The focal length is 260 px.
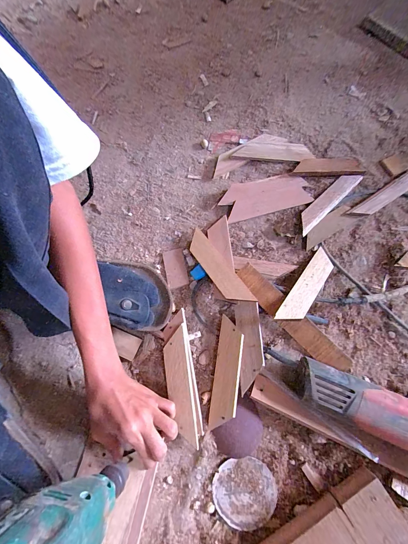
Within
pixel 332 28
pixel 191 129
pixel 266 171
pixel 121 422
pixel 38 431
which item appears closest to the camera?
pixel 121 422

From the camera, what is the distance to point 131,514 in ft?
1.062

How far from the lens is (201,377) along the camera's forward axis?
389 millimetres

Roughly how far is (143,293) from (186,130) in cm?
35.8

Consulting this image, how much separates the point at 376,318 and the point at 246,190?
29.9cm

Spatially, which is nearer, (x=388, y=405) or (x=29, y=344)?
(x=388, y=405)

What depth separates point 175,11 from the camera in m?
0.650

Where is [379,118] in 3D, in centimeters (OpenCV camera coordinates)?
(34.3, -30.0, 52.4)

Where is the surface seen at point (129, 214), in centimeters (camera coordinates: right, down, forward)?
(-13.4, -10.3, 48.4)

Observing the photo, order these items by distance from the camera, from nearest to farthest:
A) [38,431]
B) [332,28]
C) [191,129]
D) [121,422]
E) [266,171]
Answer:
[121,422] < [38,431] < [266,171] < [191,129] < [332,28]

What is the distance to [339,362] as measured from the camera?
380mm

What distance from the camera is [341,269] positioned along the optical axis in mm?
435

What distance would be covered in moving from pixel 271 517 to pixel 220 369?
19.2 cm

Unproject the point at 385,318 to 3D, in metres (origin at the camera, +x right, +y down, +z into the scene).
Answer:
(0.282, 0.073, 0.407)

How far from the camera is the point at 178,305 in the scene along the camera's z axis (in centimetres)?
43.1

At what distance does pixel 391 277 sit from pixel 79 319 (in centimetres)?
46.5

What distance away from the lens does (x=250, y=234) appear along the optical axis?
46.5cm

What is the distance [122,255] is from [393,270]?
0.449m

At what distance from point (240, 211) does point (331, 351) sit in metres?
0.269

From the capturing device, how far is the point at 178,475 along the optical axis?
0.357m

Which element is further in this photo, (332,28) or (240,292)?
(332,28)

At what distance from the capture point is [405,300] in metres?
0.416

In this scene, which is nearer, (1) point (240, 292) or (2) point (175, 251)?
(1) point (240, 292)
